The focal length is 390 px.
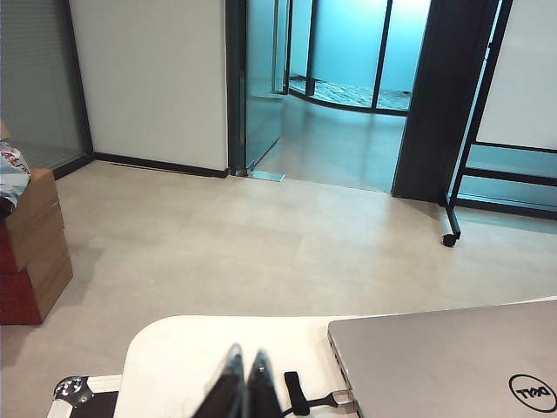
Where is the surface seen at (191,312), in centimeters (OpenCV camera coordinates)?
(-34.6, 37.5, 145.6)

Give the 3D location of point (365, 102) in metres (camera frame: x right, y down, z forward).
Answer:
(0.561, -0.755, 2.772)

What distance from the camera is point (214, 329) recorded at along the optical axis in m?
0.43

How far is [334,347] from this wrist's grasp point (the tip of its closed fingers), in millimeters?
326

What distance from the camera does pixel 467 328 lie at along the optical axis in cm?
42.9

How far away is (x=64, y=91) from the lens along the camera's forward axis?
245.6cm

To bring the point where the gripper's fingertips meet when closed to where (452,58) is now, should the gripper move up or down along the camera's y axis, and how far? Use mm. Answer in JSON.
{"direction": "up", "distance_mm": 827}

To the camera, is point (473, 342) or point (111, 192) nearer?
point (473, 342)

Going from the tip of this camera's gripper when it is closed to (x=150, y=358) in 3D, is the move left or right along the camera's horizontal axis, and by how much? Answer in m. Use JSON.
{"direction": "left", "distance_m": 0.125}

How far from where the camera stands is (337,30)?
2669 millimetres

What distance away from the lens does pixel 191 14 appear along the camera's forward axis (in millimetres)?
2206

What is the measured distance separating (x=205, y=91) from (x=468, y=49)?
1468 mm

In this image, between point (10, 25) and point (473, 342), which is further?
point (10, 25)

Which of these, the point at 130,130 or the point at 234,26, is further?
the point at 130,130

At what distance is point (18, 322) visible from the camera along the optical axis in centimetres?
136.0

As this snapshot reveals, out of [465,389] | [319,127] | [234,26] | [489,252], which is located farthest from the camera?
[319,127]

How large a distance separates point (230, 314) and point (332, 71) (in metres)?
2.00

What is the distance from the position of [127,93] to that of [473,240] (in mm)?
2220

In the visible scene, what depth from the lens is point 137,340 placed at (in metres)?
0.41

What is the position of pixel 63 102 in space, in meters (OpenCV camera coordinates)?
(-1.375, -0.668, 2.462)

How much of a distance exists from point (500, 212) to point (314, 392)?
7.753 ft

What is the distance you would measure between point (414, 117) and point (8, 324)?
212.3cm

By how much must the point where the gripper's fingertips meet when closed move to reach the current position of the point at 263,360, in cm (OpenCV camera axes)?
(-1.4, 11.3, 30.5)

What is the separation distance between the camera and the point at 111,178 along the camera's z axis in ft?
8.33

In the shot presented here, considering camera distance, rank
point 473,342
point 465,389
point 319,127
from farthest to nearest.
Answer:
point 319,127
point 473,342
point 465,389

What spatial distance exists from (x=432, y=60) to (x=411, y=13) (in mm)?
479

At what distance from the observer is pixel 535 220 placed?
229.2 cm
